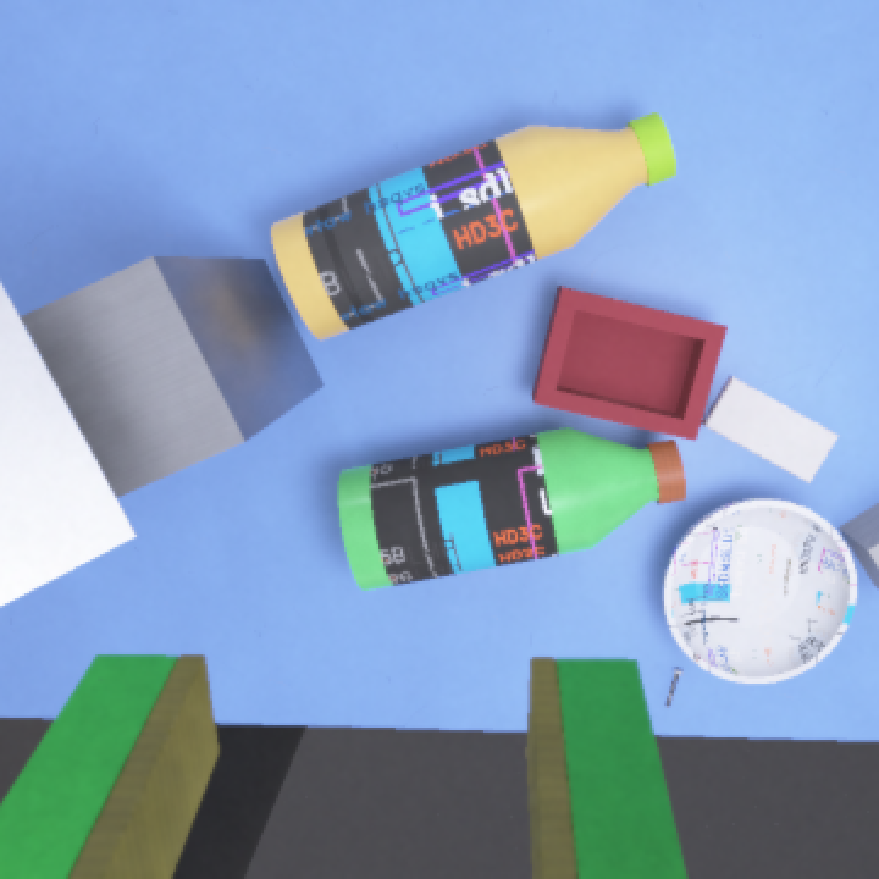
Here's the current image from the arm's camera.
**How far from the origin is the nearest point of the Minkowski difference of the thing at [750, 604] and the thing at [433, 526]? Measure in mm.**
17

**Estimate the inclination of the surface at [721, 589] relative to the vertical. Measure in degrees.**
90

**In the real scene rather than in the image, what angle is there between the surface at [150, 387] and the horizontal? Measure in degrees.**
0

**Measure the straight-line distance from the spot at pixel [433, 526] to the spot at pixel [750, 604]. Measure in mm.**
184

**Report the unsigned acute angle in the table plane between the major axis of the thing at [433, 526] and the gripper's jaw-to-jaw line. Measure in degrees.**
12

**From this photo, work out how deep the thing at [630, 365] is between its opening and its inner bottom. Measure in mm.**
20

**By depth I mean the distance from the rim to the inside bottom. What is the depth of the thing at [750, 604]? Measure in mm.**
24

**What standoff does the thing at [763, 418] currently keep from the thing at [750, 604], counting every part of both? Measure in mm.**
15

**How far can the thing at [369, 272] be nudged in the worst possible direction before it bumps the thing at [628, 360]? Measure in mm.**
16

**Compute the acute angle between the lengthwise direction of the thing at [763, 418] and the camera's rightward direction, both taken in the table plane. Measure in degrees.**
28

